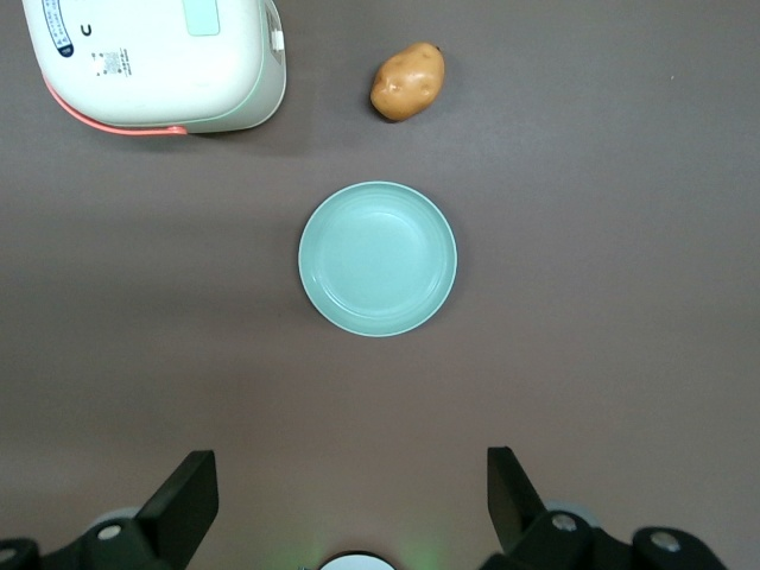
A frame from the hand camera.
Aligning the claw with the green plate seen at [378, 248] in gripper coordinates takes 0.2 cm to the left and 4.5 cm up.
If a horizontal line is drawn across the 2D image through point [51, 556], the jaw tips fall above it.
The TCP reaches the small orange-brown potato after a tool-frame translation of 3.2 cm to the right, 22.6 cm up and 37.7 cm forward.
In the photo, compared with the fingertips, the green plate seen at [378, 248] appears higher.
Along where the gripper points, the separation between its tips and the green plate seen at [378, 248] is 44.3 cm.
